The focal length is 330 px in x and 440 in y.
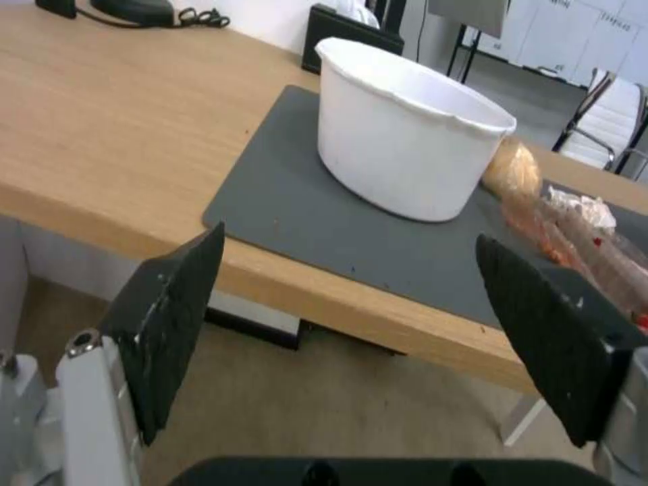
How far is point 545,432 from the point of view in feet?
4.09

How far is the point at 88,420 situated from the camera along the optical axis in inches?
2.41

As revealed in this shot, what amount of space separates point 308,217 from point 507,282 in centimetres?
21.8

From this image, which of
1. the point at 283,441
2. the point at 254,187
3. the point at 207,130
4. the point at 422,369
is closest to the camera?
the point at 254,187

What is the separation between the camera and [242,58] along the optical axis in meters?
0.65

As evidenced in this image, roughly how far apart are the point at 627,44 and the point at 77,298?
371.2 cm

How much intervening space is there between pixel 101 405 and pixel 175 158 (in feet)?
0.98

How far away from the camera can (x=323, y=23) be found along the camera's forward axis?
0.68m

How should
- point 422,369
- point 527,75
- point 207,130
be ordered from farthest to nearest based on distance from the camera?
point 527,75 > point 422,369 > point 207,130

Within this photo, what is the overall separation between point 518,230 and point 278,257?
1.033 feet

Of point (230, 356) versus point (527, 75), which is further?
point (527, 75)

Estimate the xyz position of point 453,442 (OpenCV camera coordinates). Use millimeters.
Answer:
(453, 521, 1138)

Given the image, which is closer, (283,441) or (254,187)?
(254,187)

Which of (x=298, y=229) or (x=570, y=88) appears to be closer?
(x=298, y=229)

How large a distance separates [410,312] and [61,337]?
117.1cm

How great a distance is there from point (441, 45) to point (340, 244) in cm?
292.1

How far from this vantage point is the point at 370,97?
307mm

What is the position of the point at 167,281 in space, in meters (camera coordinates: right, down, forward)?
(-0.043, 0.008, 0.089)

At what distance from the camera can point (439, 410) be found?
121.0cm

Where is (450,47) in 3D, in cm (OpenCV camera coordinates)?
(106.8, -123.3, 274.5)

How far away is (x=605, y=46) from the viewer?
8.284 ft

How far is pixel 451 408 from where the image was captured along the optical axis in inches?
48.34

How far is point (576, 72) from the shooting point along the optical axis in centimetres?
259.1
